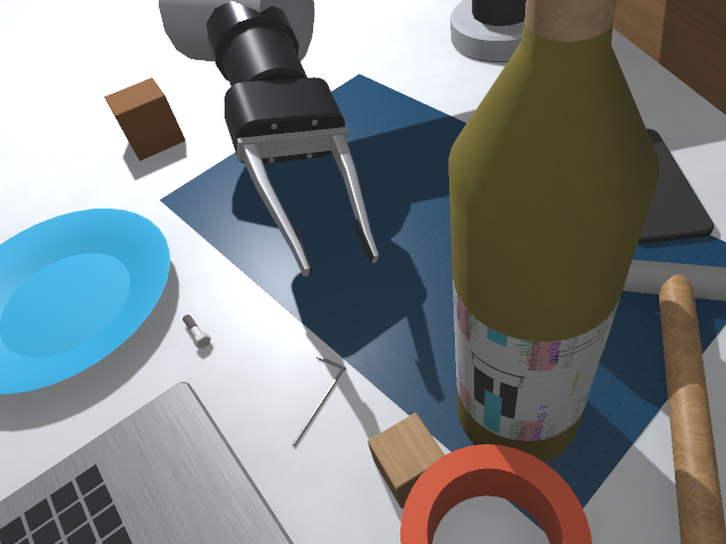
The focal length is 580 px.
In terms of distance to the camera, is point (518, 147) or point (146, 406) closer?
point (518, 147)

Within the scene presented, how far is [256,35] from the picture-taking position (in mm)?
504

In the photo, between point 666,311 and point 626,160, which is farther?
point 666,311

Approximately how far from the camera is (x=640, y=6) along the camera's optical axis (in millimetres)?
781

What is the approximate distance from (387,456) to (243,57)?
347mm

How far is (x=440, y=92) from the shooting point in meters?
0.702

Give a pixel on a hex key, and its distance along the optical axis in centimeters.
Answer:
(323, 397), 45.3 centimeters

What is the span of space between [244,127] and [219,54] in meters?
0.114

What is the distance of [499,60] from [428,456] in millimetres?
533

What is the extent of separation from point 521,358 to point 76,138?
26.30 inches

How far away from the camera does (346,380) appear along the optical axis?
0.463m

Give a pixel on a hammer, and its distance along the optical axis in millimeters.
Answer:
(690, 383), 392 millimeters

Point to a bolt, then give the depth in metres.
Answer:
[196,332], 0.502 metres

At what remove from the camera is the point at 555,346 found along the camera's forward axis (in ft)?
0.931

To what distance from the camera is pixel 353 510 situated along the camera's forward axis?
0.396 metres

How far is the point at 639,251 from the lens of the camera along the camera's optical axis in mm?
503

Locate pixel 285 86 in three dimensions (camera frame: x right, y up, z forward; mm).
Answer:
(-65, 154, 485)

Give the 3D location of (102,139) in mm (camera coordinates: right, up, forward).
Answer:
(-327, 166, 736)

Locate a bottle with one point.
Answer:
(545, 227)

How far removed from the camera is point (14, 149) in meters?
0.751

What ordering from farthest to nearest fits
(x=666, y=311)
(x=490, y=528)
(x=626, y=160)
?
(x=666, y=311)
(x=490, y=528)
(x=626, y=160)
